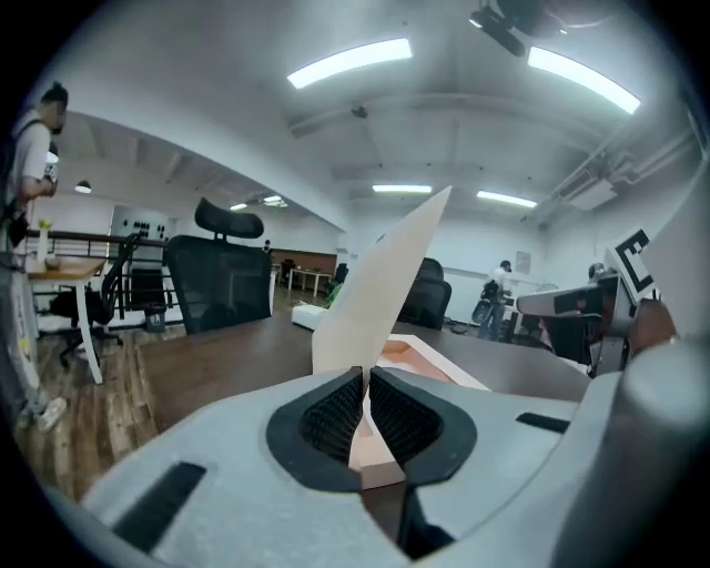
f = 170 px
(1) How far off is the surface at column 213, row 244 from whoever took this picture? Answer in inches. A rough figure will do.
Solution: Around 23 inches.
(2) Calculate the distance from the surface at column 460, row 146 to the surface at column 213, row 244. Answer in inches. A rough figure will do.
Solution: Around 143 inches.
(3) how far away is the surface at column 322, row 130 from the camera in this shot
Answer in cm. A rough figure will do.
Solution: Around 227 centimeters.
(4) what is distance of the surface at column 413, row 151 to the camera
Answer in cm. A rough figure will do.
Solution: Around 263 centimeters.
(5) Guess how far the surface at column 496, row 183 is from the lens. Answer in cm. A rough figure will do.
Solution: Around 267 centimeters.
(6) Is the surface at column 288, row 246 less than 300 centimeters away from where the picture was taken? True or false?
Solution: False.
